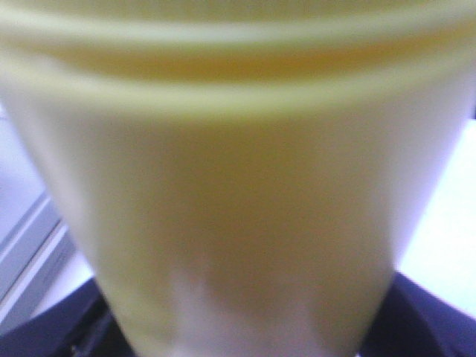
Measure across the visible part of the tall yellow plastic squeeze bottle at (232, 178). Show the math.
Physical size ≈ 13.9 cm
Endpoints: (45, 178), (436, 178)
Size in the image = 436 − 45 = 391 px
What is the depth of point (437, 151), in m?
0.14
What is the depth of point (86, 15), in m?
0.15
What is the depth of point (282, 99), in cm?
11.9
